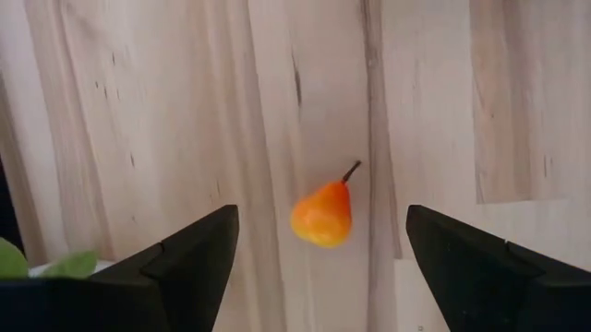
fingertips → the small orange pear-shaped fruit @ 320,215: 1.6 inches
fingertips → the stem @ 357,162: 2.5 inches
